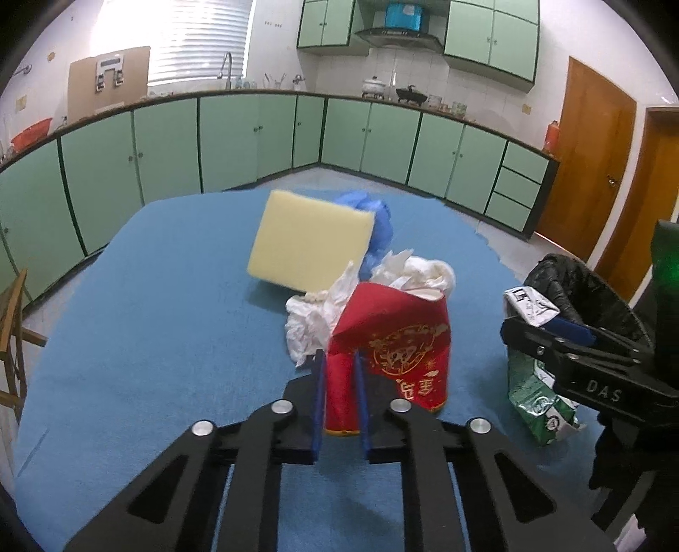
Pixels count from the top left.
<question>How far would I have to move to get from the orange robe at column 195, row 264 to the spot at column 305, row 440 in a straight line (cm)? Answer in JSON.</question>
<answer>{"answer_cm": null}</answer>
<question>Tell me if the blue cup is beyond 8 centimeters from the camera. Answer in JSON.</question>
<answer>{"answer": null}</answer>
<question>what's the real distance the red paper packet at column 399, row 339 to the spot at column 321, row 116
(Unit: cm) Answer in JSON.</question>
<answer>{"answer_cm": 255.4}</answer>
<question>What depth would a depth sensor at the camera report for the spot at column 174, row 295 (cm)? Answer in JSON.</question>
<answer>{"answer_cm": 20.8}</answer>
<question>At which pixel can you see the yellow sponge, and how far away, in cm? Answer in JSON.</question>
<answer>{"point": [309, 242], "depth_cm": 20.2}</answer>
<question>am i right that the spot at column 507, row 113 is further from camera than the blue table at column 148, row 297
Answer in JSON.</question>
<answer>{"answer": true}</answer>
